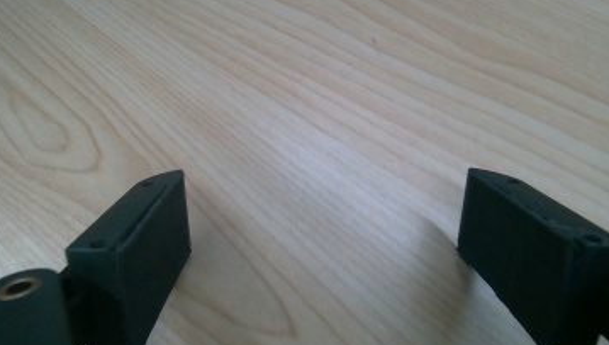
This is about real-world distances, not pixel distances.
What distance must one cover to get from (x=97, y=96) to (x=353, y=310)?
10.9 cm

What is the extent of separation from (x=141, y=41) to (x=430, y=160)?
115 millimetres

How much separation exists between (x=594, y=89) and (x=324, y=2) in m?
0.109

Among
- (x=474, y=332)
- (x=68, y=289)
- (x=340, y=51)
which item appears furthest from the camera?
(x=340, y=51)

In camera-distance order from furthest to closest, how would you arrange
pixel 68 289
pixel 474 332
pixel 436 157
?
pixel 436 157 > pixel 474 332 > pixel 68 289

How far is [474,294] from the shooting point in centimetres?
10.1

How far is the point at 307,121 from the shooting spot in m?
0.125

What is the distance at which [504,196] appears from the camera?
7.6cm

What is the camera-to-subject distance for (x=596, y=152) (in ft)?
0.412

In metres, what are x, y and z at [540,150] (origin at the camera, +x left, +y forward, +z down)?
(-0.079, 0.125, -0.007)

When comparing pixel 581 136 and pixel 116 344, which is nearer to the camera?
pixel 116 344

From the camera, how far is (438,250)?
10.6 centimetres

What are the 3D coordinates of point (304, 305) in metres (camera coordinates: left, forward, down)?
(0.000, 0.096, 0.034)

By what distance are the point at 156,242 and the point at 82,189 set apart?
5.2 centimetres

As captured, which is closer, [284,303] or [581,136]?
[284,303]

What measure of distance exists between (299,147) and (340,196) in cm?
2.1

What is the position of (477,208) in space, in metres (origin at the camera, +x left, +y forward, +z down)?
(-0.040, 0.085, 0.008)

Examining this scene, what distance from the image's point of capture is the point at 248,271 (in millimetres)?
100

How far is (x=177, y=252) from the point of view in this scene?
0.085 m

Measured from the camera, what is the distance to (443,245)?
107mm

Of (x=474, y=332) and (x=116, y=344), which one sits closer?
(x=116, y=344)

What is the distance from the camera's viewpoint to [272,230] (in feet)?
0.346
